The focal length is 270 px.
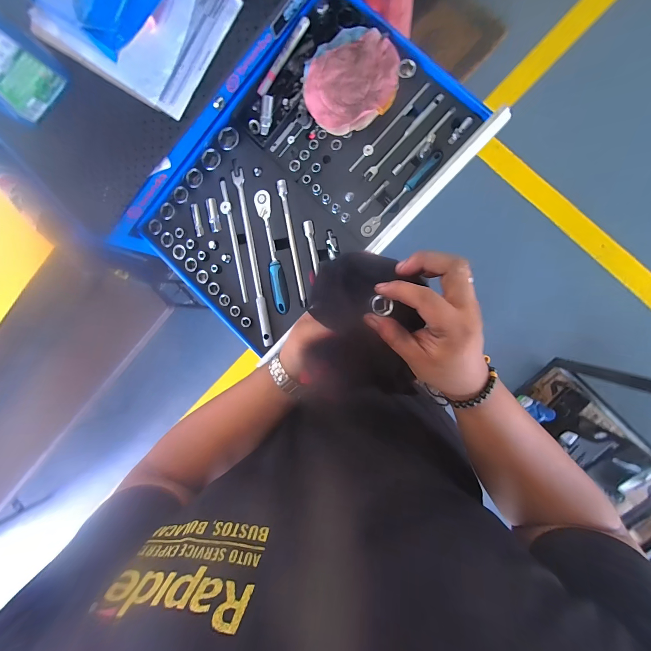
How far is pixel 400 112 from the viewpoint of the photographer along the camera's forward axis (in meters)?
0.494

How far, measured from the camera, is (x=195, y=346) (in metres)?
1.840

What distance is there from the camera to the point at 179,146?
1.607 feet

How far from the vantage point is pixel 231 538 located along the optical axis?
18.6 cm

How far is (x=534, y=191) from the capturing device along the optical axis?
1.231 metres

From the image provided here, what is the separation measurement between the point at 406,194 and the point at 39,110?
671 mm

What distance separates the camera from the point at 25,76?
455mm

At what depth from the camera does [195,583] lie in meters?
0.165

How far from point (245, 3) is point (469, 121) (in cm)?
41.5

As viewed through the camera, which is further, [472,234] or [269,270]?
[472,234]

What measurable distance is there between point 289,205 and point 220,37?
273 mm

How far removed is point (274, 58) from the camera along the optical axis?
1.664ft

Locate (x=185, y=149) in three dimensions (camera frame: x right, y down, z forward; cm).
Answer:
(-25.6, -32.3, 50.3)

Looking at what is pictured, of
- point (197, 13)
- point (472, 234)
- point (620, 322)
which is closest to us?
point (197, 13)

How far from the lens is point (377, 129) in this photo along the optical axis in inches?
19.60

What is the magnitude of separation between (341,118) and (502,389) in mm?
502

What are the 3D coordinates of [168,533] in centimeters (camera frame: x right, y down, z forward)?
(-11.3, 15.0, 19.8)

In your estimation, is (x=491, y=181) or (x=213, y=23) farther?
(x=491, y=181)

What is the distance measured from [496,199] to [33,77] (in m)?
1.583

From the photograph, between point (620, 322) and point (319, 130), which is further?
point (620, 322)

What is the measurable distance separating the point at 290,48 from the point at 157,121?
275 millimetres

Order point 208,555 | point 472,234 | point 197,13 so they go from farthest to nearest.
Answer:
1. point 472,234
2. point 197,13
3. point 208,555

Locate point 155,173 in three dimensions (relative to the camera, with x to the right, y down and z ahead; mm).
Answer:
(-305, -272, 492)
